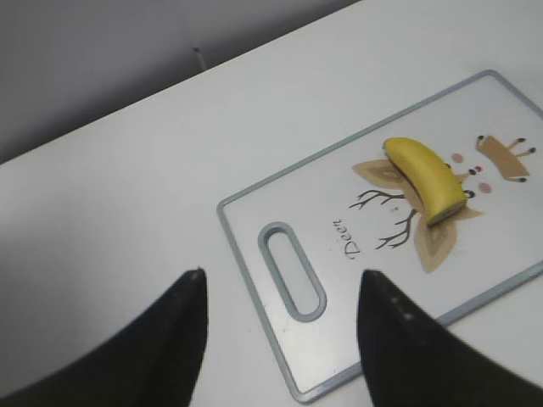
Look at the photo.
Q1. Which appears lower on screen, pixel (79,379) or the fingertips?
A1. pixel (79,379)

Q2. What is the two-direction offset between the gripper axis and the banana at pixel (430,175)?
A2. 148 mm to the right / 57 mm down

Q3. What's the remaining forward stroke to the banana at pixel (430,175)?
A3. 287 mm

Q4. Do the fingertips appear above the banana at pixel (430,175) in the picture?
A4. no

